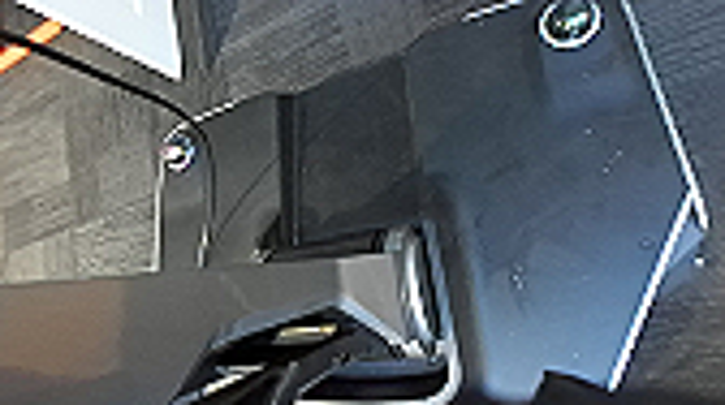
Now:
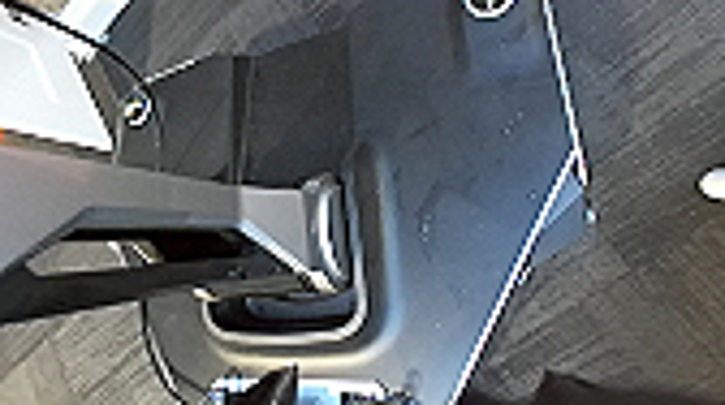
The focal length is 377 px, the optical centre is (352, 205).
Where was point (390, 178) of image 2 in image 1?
[471, 226]
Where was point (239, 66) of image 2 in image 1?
[285, 105]
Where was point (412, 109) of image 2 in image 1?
[489, 149]
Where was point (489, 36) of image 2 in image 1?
[572, 68]
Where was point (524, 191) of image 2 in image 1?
[635, 239]
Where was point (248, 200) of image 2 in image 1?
[345, 273]
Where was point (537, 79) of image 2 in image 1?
[634, 114]
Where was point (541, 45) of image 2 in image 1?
[635, 76]
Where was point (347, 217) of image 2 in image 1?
[430, 270]
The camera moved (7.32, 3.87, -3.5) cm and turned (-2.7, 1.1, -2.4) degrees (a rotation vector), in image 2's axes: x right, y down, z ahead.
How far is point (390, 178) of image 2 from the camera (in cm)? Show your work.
Match in image 1: (471, 226)
Lens distortion: small
With the camera's turn undone = (471, 226) rotated by (2.7, -1.1, 2.4) degrees = (462, 213)
Disparity in x = 462 − 390 = 72 px
Pixels from centre = 462 − 352 = 110 px
Depth = (focal length × move right − pixels from centre × move ahead) ÷ disparity = (377 × 7.32 − 110 × (-3.5)) ÷ 72 = (2759.64 − (-385)) ÷ 72 = 3144.64 ÷ 72 = 43.7 cm
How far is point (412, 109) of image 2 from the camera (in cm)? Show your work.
Match in image 1: (489, 149)
Lens distortion: small
With the camera's turn undone = (489, 149) rotated by (2.7, -1.1, 2.4) degrees = (484, 137)
Disparity in x = 484 − 412 = 72 px
Pixels from centre = 484 − 352 = 132 px
Depth = (focal length × move right − pixels from centre × move ahead) ÷ disparity = (377 × 7.32 − 132 × (-3.5)) ÷ 72 = (2759.64 − (-462)) ÷ 72 = 3221.64 ÷ 72 = 44.7 cm
